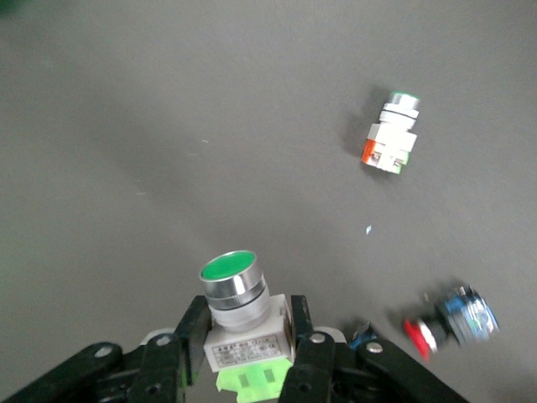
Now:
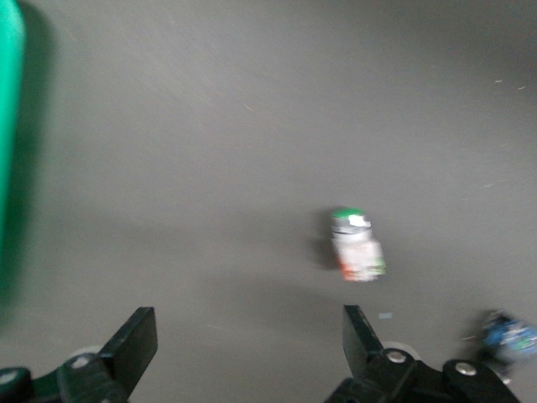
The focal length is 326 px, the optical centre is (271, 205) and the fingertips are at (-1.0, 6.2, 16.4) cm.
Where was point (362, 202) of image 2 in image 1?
[424, 88]
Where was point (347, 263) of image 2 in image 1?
[377, 141]
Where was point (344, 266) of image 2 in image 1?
[373, 143]
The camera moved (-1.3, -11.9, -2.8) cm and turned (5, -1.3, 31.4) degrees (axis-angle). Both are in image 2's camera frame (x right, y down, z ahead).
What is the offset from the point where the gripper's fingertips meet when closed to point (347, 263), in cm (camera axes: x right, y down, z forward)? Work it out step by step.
Match in image 1: (377, 141)
Lens distortion: small
Without the rotation = (377, 141) rotated by (-5, 1.3, -31.4) degrees = (342, 122)
Disparity in y = 122 - 263 = -141 px
Pixels from centre = 122 - 205 = -83 px
Depth = (focal length × move down - pixels from centre × move ahead) / disparity = (326 × (-11.9) - (-83) × (-2.8)) / (-141) = (-3879.4 - 232.4) / (-141) = -4111.8 / (-141) = 29.2 cm
Right of the camera = (x - centre x) × depth / focal length = (347 - 271) × 29.2 / 326 = 6.8 cm
Down from the camera = (y - centre y) × depth / focal length = (263 - 205) × 29.2 / 326 = 5.2 cm
From the fingertips = (right, down, depth) - fingertips = (6.8, 5.2, 29.2) - (-1.0, 6.2, 16.4) = (7.8, -1.0, 12.8) cm
Would the fingertips close on that exact spot? no
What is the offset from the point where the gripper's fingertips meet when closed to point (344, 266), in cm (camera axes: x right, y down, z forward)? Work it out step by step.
Match in image 1: (373, 143)
Lens distortion: small
Without the rotation = (373, 143) rotated by (-5, 1.3, -31.4) degrees = (340, 125)
Disparity in y = 125 - 266 = -141 px
Pixels from centre = 125 - 205 = -80 px
Depth = (focal length × move down - pixels from centre × move ahead) / disparity = (326 × (-11.9) - (-80) × (-2.8)) / (-141) = (-3879.4 - 224) / (-141) = -4103.4 / (-141) = 29.1 cm
Right of the camera = (x - centre x) × depth / focal length = (344 - 271) × 29.1 / 326 = 6.5 cm
Down from the camera = (y - centre y) × depth / focal length = (266 - 205) × 29.1 / 326 = 5.4 cm
From the fingertips = (right, down, depth) - fingertips = (6.5, 5.4, 29.1) - (-1.0, 6.2, 16.4) = (7.5, -0.8, 12.7) cm
Would the fingertips close on that exact spot? no
